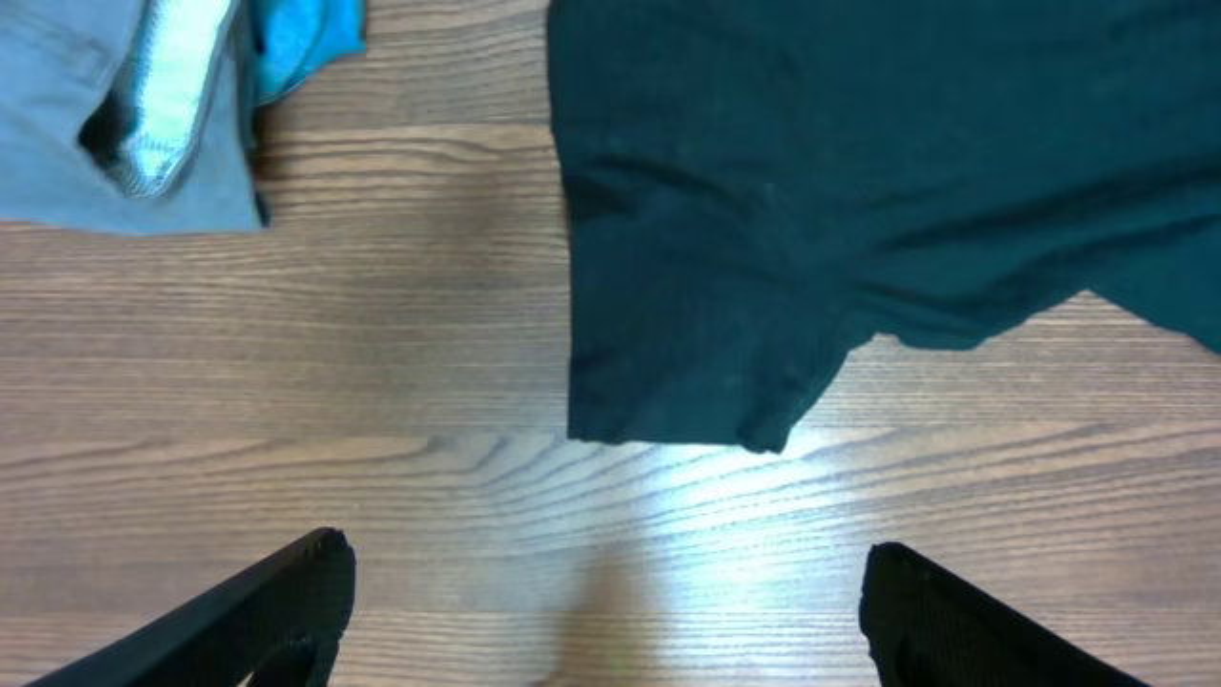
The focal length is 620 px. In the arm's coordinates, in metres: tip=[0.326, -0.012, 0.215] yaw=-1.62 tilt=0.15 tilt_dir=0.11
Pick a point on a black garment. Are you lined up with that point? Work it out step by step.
Black garment: at (863, 168)
Where the gripper would land: (622, 275)
Gap right in the image ≈ 0.112 m
Gap up in the image ≈ 0.054 m
Image right, in the arm's axes = (cos(yaw), sin(yaw)) = (cos(-1.62), sin(-1.62)) = (-0.049, -0.999)
Image up, in the arm's axes = (-sin(yaw), cos(yaw)) = (0.999, -0.049)
Move = gap right × image right + gap up × image up = 0.112 × (-0.049, -0.999) + 0.054 × (0.999, -0.049) = (0.048, -0.115) m
Target = tip + move = (0.326, -0.012) + (0.048, -0.115) = (0.374, -0.127) m
Distance to move = √(0.048² + (-0.115)²) = 0.125 m
Lined up (within 0.02 m)? 0.125 ≥ 0.02, so no
